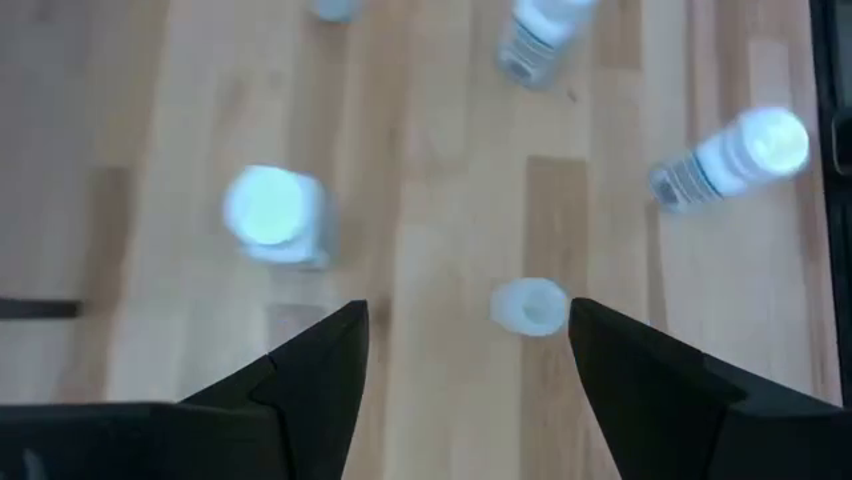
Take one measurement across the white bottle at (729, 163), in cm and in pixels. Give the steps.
Real size ≈ 3.8 cm
Endpoints: (719, 132), (740, 192)
Size in pixels = sqrt((740 - 719)^2 + (192 - 132)^2) = 64 px
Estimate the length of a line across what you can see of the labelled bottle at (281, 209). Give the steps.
Real size ≈ 4.9 cm
Endpoints: (273, 262), (288, 170)
Size in pixels = sqrt((288 - 273)^2 + (262 - 170)^2) = 93 px
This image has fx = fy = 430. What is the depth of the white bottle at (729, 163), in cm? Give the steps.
Distance = focal length * real size / size in pixels = 430 * 3.8 / 64 = 25.5 cm
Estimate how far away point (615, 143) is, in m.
0.317
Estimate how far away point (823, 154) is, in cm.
32.6
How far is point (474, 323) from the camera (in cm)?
29.1
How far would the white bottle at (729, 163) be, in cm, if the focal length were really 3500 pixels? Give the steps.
Distance = focal length * real size / size in pixels = 3500 * 3.8 / 64 = 207.8 cm
